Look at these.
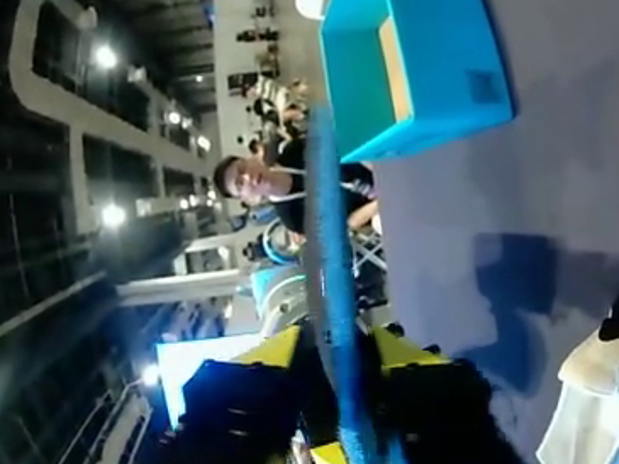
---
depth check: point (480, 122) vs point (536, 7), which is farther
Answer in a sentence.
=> It's point (480, 122).
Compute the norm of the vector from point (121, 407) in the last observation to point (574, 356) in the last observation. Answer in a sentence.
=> It comes to 810.5 centimeters.
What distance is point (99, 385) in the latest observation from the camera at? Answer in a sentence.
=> I'd say 577.3 centimeters.
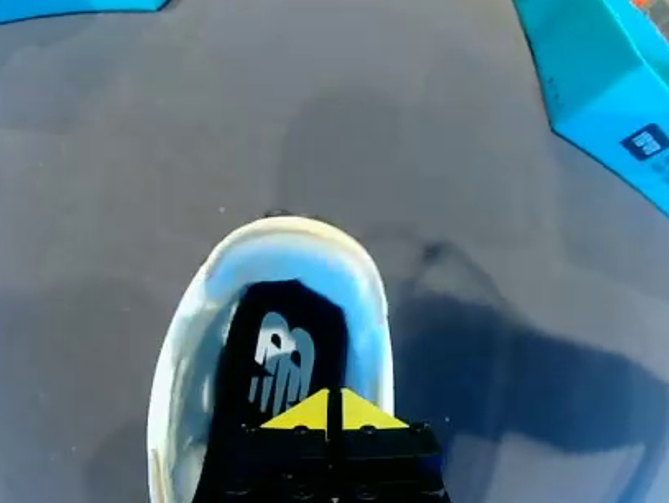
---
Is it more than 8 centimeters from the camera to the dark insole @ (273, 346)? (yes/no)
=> Yes.
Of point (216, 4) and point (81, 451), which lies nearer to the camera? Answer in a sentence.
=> Point (81, 451) is in front.
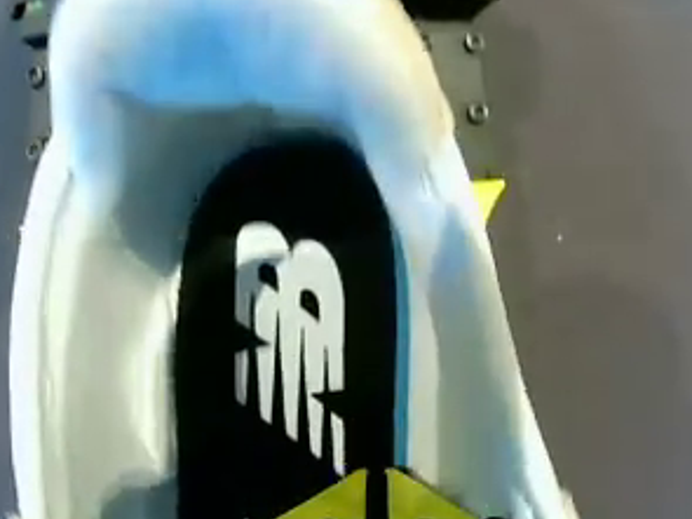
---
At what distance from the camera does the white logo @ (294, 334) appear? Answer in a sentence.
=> It's about 11.5 centimeters away.
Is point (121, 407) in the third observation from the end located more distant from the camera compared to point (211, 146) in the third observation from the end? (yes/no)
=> No.
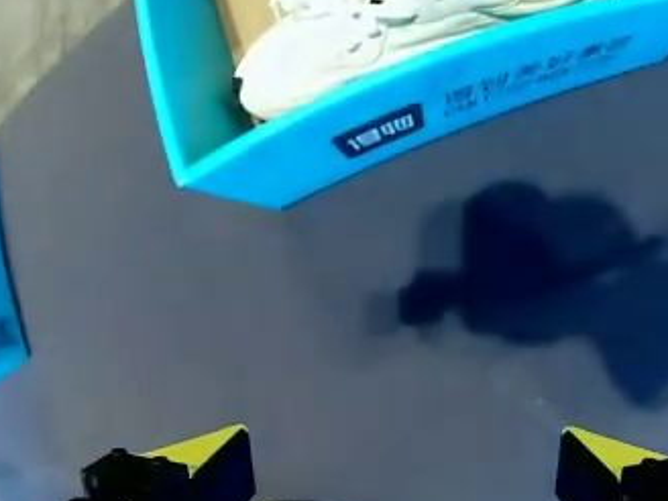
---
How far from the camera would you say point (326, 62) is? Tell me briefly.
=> About 26.4 centimeters from the camera.
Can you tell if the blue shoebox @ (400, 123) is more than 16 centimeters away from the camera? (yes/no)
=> Yes.
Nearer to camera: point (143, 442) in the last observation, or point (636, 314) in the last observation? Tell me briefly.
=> Closer: point (636, 314) in the last observation
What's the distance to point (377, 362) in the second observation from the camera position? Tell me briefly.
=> Depth: 12.5 centimeters.
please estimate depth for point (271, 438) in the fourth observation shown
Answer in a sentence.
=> I'd say 35.7 centimeters.
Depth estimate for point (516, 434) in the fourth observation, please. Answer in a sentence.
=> It's 30.2 centimeters away.
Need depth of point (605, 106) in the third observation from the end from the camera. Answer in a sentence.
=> The depth is 23.8 centimeters.
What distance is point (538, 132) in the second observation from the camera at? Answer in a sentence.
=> It's roughly 29.3 centimeters from the lens.
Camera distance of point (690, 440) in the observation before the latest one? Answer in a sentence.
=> I'd estimate 15.8 centimeters.
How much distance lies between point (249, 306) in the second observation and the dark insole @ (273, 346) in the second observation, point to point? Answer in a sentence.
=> That's roughly 1.8 centimeters.
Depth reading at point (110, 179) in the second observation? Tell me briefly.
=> Looks like 18.8 centimeters.
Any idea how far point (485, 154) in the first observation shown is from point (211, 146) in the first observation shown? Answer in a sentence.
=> My estimate is 802.7 centimeters.
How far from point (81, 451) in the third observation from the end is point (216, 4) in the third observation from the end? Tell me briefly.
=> Around 36.6 centimeters, point to point.
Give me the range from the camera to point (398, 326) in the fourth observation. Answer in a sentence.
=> The depth is 32.8 centimeters.
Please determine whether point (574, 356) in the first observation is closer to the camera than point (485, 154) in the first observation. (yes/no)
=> Yes.
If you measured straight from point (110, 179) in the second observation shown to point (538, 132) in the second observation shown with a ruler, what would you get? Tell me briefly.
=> Looks like 37.4 centimeters.
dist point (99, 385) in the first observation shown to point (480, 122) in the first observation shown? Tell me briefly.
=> Roughly 770.6 centimeters in a straight line.
